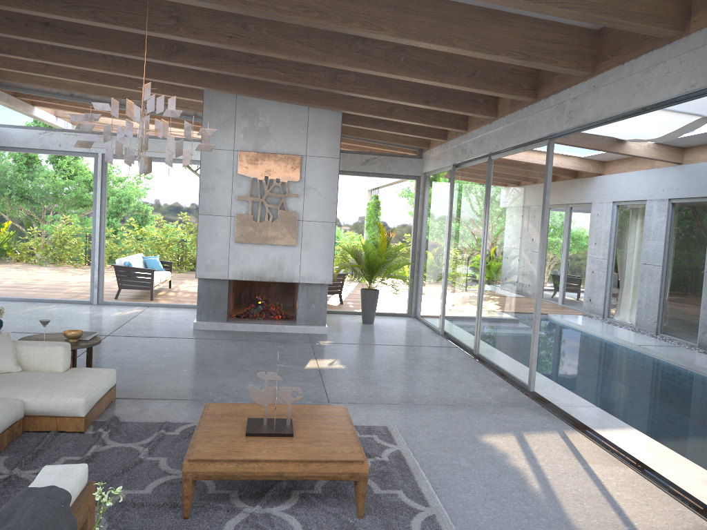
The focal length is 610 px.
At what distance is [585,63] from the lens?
531cm

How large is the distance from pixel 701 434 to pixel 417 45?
4.43 metres

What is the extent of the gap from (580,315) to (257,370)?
8.79m

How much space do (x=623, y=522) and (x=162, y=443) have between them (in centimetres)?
317

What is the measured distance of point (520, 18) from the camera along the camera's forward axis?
5.21 metres

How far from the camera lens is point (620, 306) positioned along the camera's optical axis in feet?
40.9

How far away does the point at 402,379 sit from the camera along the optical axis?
6863mm

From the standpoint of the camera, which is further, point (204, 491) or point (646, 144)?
point (646, 144)

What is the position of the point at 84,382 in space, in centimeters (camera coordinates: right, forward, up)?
(-218, 495, -95)

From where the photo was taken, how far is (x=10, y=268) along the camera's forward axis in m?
10.8

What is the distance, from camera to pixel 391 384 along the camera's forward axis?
21.8 feet

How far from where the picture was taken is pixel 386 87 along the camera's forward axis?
7.44 metres

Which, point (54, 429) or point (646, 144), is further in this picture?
point (646, 144)

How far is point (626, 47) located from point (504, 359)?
389cm

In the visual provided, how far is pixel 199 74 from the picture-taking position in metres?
8.28

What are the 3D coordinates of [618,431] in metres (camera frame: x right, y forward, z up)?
(2.38, 5.48, -1.49)

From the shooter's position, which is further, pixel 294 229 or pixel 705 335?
pixel 705 335

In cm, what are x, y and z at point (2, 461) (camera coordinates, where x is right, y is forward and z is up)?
(-232, 404, -130)

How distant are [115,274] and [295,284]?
10.9ft

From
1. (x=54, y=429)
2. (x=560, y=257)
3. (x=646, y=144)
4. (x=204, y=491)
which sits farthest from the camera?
(x=560, y=257)

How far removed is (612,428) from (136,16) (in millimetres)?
5916

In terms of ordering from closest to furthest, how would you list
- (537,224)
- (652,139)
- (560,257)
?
(537,224), (652,139), (560,257)

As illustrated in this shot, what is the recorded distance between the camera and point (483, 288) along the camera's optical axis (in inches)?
326
